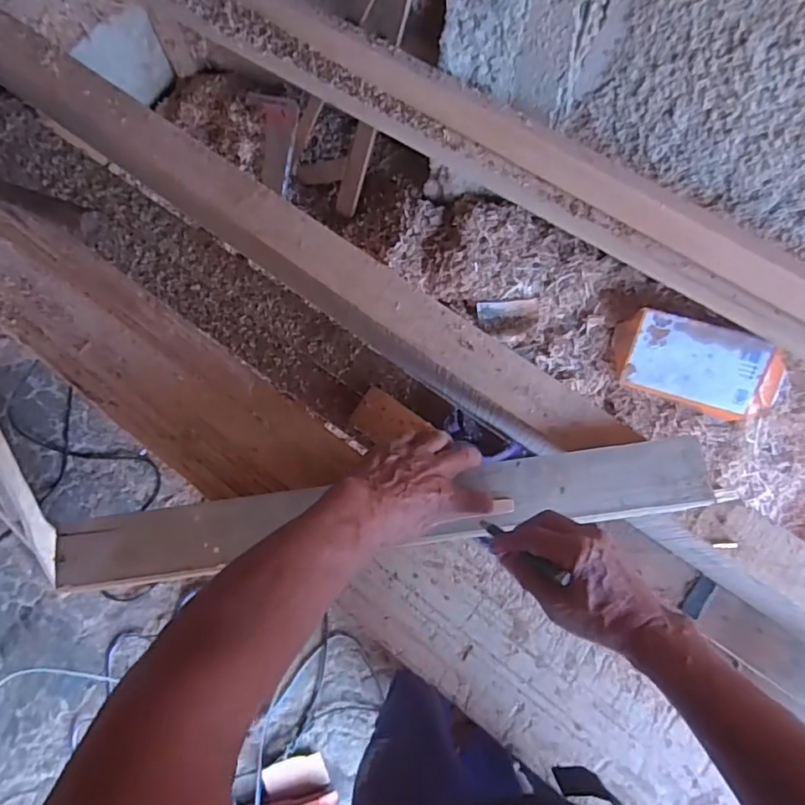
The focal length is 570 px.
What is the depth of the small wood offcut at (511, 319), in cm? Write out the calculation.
Endpoints: (476, 318), (538, 315)
Physical span ≈ 11.2 cm
Span in the image = √((538 - 476)² + (318 - 315)²) = 62 px
Depth = focal length × physical span / span in the image = 570 × 11.2 / 62 = 103.0 cm
